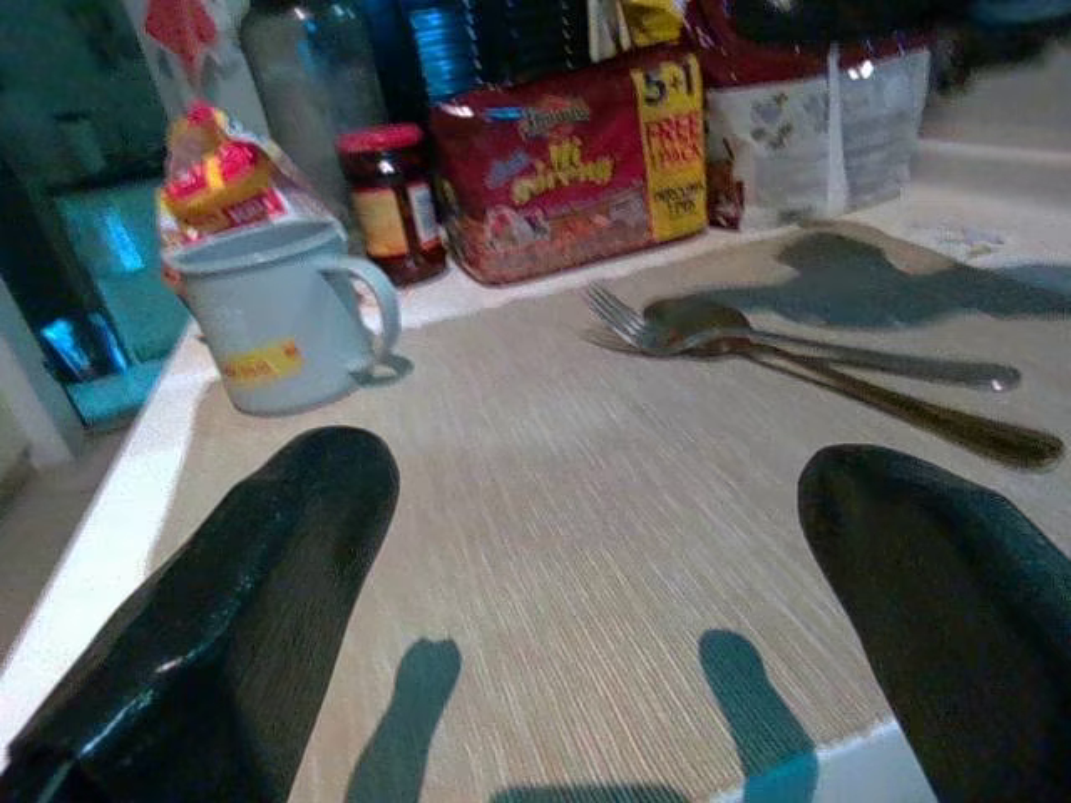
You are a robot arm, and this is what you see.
**Question:** Need the small jar at column 380, row 158's length.
**Answer:** 110 millimeters

**Question:** Give me the direct distance from the small jar at column 380, row 158 to the spoon at column 693, row 317.
**Answer:** 257 millimeters

**Question:** Could a parallel gripper set to 100 millimeters close around the small jar at column 380, row 158?
**Answer:** yes

**Question:** How far is the spoon at column 693, row 317 from where the picture was taken?
**Answer:** 340 millimeters

